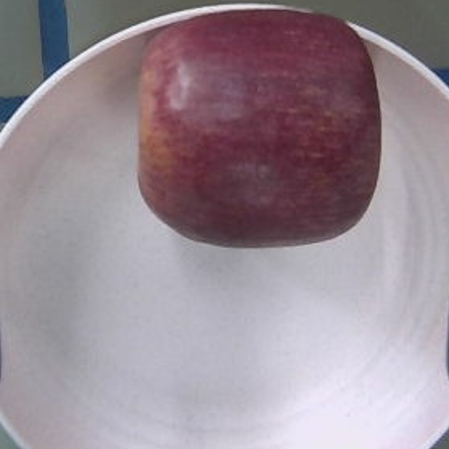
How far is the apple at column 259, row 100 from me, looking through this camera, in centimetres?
20.4
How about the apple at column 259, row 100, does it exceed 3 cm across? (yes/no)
Yes.
